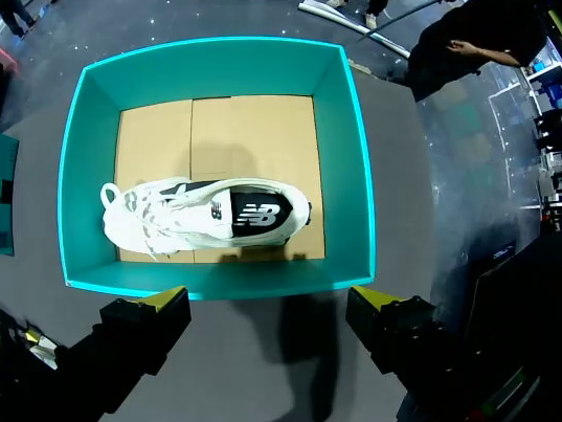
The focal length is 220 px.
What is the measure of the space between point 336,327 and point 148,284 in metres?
0.322

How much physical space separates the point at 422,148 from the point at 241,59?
418mm

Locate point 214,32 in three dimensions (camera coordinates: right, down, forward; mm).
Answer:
(-448, -1252, 1133)

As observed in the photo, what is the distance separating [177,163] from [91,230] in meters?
0.173

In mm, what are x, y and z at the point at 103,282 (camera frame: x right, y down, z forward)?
(-202, 83, 184)

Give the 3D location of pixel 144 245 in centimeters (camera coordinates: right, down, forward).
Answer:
(-17.3, 4.4, 24.3)

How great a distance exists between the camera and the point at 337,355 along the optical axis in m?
0.357

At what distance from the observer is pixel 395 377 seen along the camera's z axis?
1.258 feet

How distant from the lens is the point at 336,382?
355 mm

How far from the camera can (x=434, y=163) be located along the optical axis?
1368 mm

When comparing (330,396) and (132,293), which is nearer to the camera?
(132,293)

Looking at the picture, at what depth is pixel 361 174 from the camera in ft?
0.774

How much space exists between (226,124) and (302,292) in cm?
28.0

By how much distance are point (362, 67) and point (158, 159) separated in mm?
1602

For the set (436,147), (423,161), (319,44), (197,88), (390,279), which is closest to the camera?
(319,44)

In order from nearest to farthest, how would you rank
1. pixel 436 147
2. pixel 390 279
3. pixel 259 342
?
pixel 259 342 < pixel 390 279 < pixel 436 147

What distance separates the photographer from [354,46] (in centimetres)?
130.7

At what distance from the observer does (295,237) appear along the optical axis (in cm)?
34.9

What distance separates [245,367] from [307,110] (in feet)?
1.553

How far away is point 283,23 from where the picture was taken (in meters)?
1.219

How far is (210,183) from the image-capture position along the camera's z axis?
0.251 metres

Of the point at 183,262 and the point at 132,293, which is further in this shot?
the point at 183,262

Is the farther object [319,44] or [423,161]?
[423,161]
